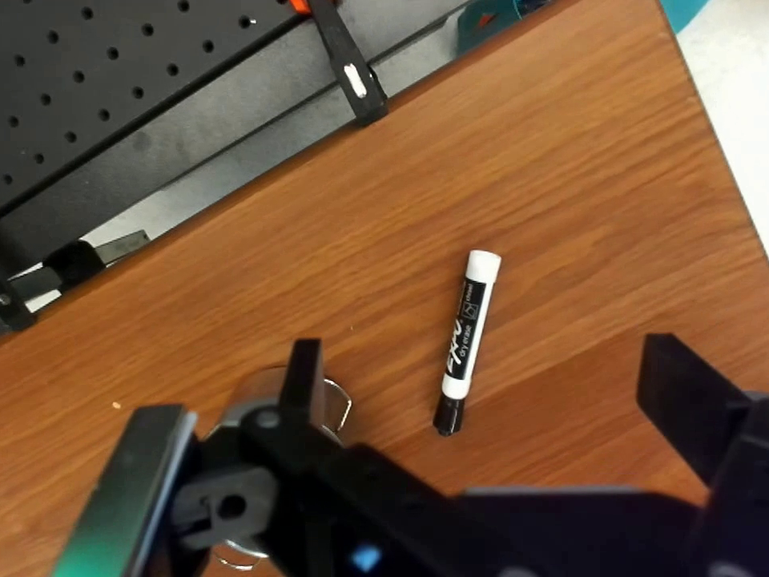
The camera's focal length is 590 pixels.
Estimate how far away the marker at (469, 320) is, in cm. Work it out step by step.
Real size: about 12.4 cm
Opposite edges: (441, 435), (486, 251)
Size in the image = sqrt((486 - 441)^2 + (435 - 251)^2) = 189 px
Distance from the camera = focal length * real size / size in the image = 590 * 12.4 / 189 = 38.7 cm
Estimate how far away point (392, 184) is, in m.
0.35
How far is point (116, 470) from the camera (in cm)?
9.6
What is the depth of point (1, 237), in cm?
39.5
